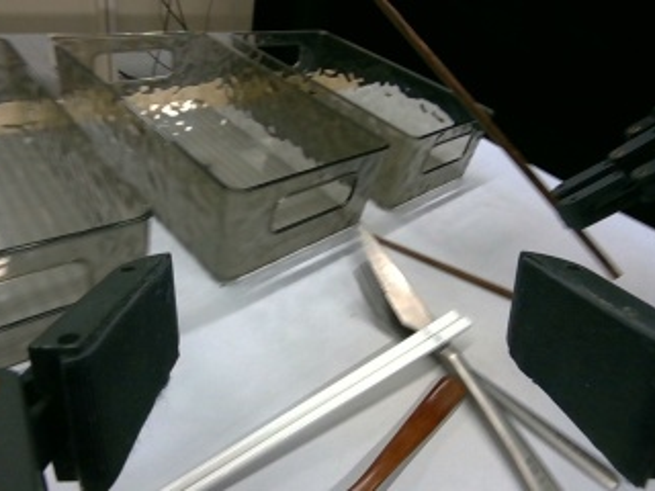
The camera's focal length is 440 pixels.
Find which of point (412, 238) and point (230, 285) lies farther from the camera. Point (412, 238).
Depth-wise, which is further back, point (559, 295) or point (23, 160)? Point (23, 160).
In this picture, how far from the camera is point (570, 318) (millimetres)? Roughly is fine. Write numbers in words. Eighty-three millimetres.
